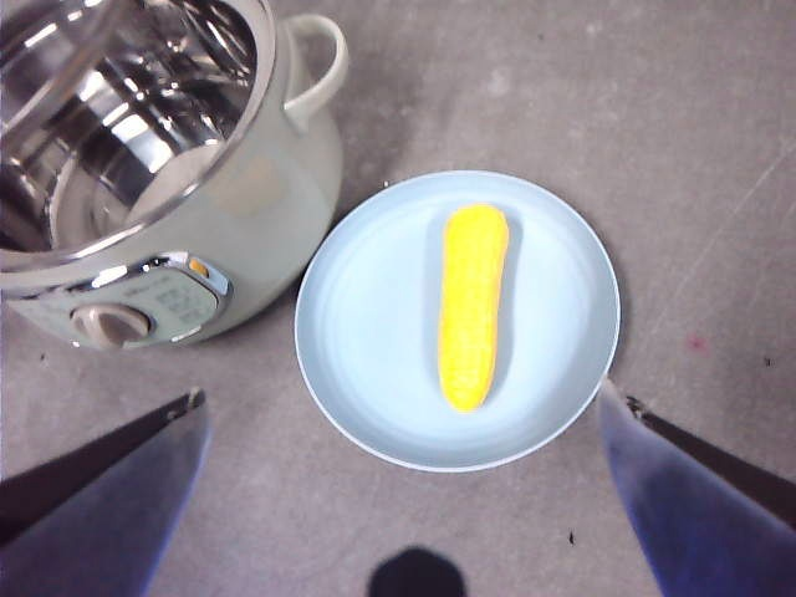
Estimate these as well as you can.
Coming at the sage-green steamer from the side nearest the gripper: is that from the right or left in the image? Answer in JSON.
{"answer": "right"}
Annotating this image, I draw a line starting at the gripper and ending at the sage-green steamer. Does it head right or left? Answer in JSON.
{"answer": "left"}
